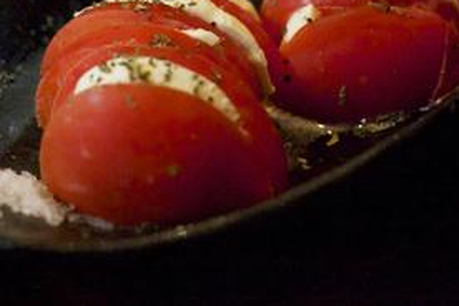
Question: Estimate the camera's range to the red tomato slice at (157, 157).
Answer: 0.398 m

Question: What is the distance between the camera and the caprese salad at (230, 57)?
Answer: 0.436 m

Question: From where this photo was taken, how far away is the point at (366, 108)?
Answer: 0.455 m

Question: Can you measure the caprese salad at (230, 57) to the red tomato slice at (157, 157)?
Answer: 0.050 m

Question: Q: distance between the point at (458, 200) and the point at (258, 225)?
Answer: 0.073 m

Question: What's the distance to the point at (258, 225) from the camera position?
Answer: 0.388 m

Question: How far is the point at (458, 200) from where the picture was taken?
Answer: 0.431 m

Question: Roughly how far is the point at (366, 108) from the point at (245, 132) in the actual scene?
Answer: 0.059 m

